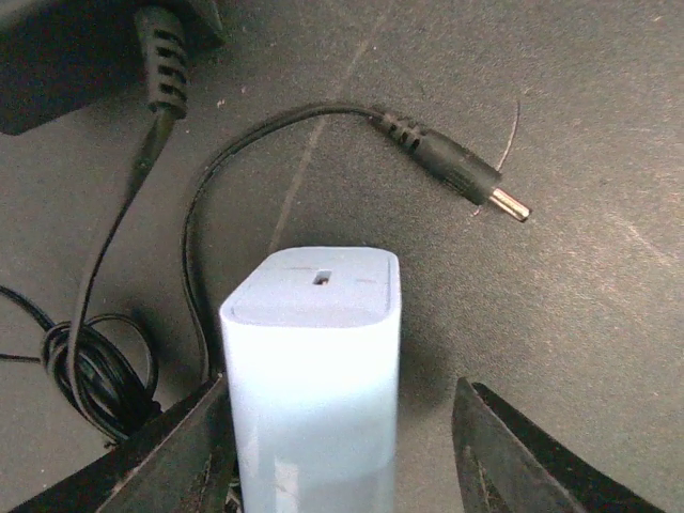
Estimate depth: the point at <573, 115>. Measure in m. A rough figure will do.

0.08 meters

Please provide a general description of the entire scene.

A white block with rounded edges and a small opening in its top stands between two dark gripper fingers above a dark grey, scuffed surface. A black cable, partly bundled into a coil, lies nearby and ends in a barrel connector with a metal tip. Part of a black box with a cord attached is visible in the upper left corner.

Depth estimate for the point at <274, 72>, please. Measure in m. A rough figure will do.

0.09 meters

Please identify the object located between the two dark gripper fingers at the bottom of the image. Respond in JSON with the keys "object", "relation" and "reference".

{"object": "white block with rounded edges", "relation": "between", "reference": "two dark gripper fingers"}

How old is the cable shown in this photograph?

Its age cannot be determined.

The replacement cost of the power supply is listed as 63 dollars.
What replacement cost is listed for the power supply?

63 dollars

Please determine whether the point at <108, 201> is closer to the camera than the white adapter near <315, 364>. Reply YES or NO.

NO

